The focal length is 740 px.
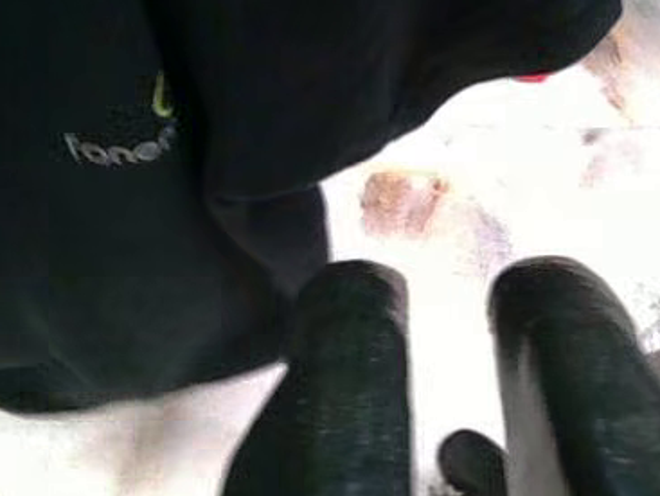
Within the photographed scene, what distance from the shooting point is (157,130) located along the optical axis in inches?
9.27

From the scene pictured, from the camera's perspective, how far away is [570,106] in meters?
0.994

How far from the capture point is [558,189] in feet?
3.065

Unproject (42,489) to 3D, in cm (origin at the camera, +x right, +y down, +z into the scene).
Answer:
(-28.5, 24.1, 75.4)

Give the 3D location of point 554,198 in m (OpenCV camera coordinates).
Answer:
(0.294, -0.065, 0.928)

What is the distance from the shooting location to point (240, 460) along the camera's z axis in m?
0.064

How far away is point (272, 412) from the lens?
0.067 metres

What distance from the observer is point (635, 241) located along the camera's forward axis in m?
0.896

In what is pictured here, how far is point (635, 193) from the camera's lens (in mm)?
928

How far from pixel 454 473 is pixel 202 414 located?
0.275 m

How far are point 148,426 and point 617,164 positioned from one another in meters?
0.670

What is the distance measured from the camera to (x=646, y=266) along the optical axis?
2.892 feet

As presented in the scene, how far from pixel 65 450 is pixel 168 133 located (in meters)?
0.624

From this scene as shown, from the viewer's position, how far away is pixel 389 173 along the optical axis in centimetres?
93.1

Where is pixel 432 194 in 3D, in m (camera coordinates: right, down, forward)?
(0.132, -0.068, 0.926)
